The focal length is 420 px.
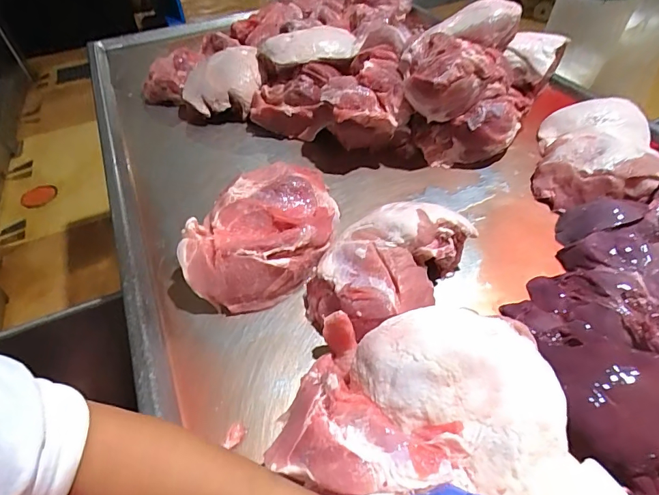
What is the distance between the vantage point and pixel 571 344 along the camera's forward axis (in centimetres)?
55.0

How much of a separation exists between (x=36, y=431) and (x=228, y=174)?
73.1 centimetres

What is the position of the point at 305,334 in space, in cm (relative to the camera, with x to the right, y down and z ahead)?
(-3.5, 13.0, 62.3)

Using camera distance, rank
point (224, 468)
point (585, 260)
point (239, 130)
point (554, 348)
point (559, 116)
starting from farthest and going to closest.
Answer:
point (239, 130) > point (559, 116) > point (585, 260) > point (554, 348) > point (224, 468)

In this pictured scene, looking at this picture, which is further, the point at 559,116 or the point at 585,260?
the point at 559,116

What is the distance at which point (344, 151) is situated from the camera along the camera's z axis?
93.1 centimetres

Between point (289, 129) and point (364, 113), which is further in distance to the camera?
point (289, 129)

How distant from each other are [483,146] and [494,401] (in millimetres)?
548

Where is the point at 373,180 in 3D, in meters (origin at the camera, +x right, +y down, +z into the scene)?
(0.092, -0.139, 0.864)

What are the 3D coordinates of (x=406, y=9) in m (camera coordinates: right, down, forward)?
(0.260, -0.795, 1.384)

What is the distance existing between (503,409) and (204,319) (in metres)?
0.448

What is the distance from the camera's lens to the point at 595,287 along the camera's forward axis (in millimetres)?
599

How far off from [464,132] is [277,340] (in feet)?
1.796

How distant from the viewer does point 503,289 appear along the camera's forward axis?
64.7 cm

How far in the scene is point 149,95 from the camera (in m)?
1.128

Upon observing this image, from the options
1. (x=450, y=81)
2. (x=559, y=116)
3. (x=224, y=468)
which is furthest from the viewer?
(x=559, y=116)

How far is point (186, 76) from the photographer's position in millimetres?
1080

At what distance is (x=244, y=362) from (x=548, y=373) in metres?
0.393

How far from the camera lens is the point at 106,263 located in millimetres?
1894

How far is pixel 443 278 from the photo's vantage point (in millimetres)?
678

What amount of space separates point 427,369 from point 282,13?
1227 mm

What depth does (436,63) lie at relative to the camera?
0.774 meters

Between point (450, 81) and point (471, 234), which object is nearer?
point (471, 234)
